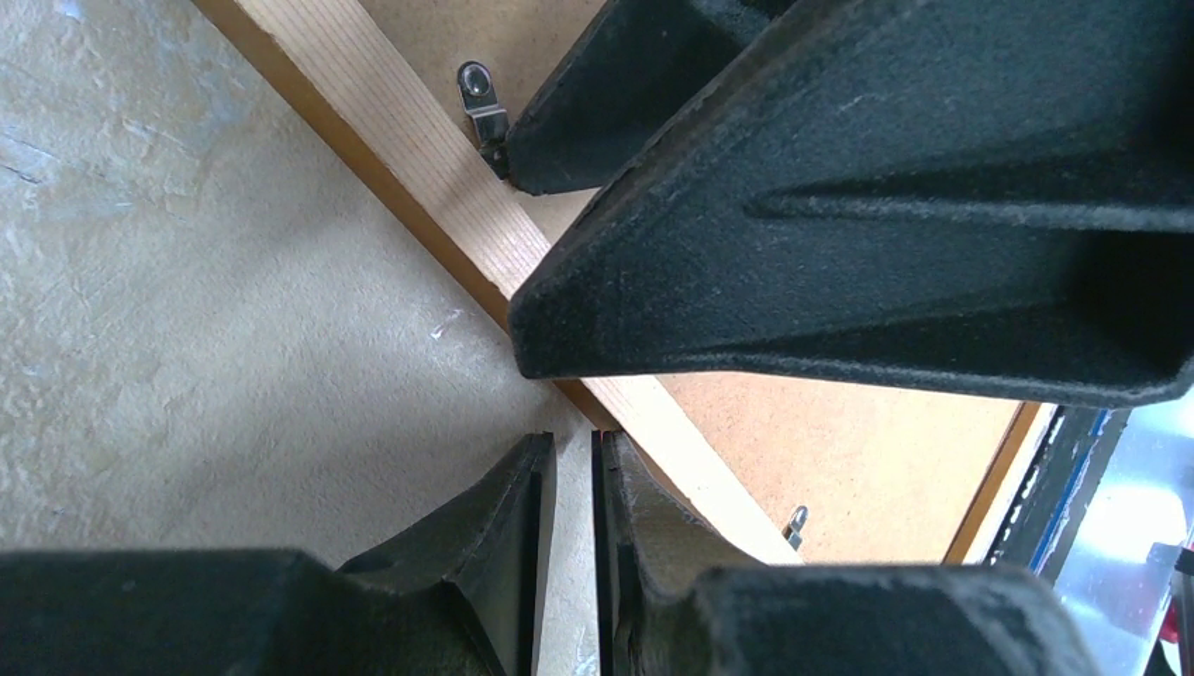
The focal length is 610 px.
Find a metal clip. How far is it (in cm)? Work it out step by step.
Location: (479, 95)
Edge pixels: (468, 62), (508, 174)
Span in the image = √((508 - 468)² + (174 - 62)²) = 119 px
Real span ≈ 2.3 cm
Distance from the camera = focal length × real span / span in the image = 610 × 2.3 / 119 = 11.8 cm
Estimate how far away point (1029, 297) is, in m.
0.076
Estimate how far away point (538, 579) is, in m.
0.118
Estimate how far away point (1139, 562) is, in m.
0.576
